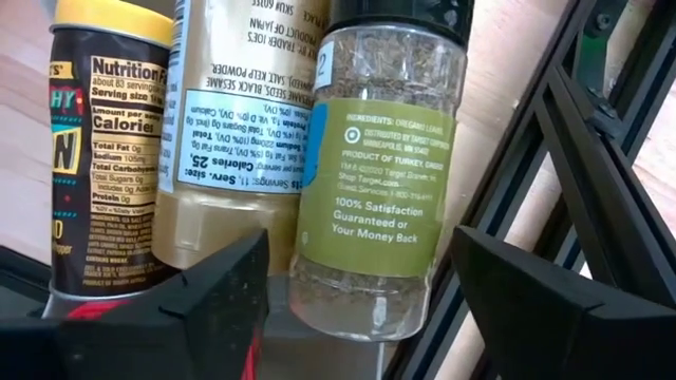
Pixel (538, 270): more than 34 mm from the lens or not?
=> Yep.
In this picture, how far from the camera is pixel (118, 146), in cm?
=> 12 cm.
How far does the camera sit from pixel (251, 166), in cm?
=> 10 cm.
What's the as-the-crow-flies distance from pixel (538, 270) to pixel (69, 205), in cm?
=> 14 cm.
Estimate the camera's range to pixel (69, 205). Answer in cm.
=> 12 cm.
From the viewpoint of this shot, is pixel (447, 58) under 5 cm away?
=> Nope.
